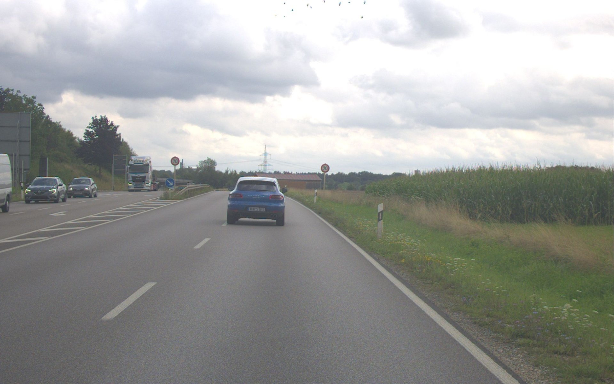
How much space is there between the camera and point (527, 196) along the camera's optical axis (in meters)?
43.8

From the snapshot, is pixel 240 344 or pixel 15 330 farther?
pixel 15 330

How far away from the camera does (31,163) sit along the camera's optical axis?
78.9 meters

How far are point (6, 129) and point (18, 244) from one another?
5676cm

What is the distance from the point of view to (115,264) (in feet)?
63.4

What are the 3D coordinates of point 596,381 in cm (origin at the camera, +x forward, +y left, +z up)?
(866, -230, -152)

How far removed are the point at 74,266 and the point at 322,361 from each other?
33.7 ft

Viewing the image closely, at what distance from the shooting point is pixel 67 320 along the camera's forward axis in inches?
458

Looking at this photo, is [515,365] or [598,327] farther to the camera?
[598,327]

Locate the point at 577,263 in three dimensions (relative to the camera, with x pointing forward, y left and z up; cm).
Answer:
(2006, -498, -137)

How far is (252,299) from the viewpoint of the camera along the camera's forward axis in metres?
13.9

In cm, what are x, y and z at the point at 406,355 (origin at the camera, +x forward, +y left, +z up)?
(965, -89, -146)

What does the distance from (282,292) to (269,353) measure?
16.7 ft

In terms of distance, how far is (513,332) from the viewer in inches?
450

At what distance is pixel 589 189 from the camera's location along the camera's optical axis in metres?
42.8

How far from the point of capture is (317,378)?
853cm

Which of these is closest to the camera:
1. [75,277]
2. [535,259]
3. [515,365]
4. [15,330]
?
[515,365]

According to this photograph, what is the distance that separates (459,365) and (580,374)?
3.25ft

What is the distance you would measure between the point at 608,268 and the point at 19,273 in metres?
9.56

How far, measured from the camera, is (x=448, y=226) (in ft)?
116

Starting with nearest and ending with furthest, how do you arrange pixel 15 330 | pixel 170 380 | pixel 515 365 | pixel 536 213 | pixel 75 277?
pixel 170 380
pixel 515 365
pixel 15 330
pixel 75 277
pixel 536 213

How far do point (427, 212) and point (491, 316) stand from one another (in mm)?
28357

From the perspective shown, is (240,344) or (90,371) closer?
(90,371)
